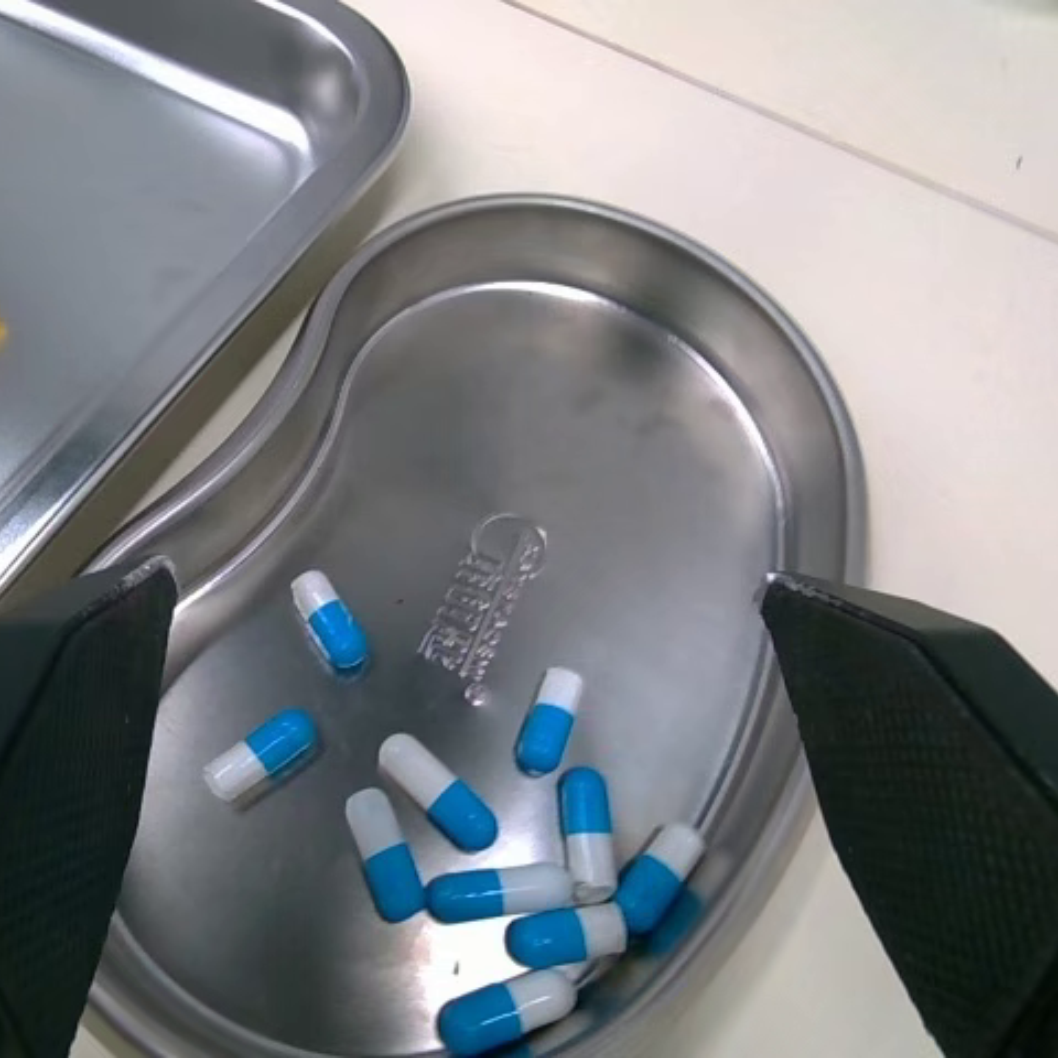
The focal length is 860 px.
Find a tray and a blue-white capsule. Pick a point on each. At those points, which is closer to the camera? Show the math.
Tray: pixel (120, 166), depth ≈ 22.2 cm
Blue-white capsule: pixel (333, 629), depth ≈ 15.8 cm
Comparison: 15.8 < 22.2
Answer: blue-white capsule
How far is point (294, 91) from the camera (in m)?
0.23
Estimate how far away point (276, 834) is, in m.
0.14
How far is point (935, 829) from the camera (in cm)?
7.0
